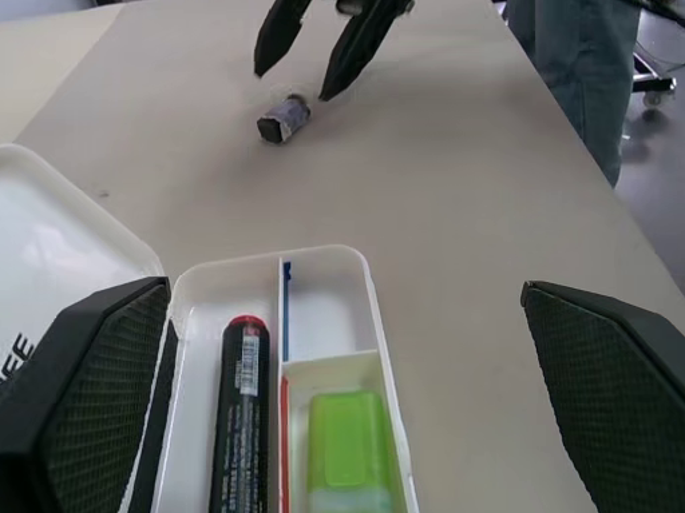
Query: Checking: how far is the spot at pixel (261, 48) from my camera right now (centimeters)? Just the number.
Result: 35
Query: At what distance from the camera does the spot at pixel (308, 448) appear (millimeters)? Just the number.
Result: 177
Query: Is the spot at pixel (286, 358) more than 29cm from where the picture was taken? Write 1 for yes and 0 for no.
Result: 0
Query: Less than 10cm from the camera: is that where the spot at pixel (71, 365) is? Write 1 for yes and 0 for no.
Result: 1
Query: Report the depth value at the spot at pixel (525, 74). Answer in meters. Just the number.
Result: 0.39
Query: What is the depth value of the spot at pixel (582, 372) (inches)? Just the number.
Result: 3
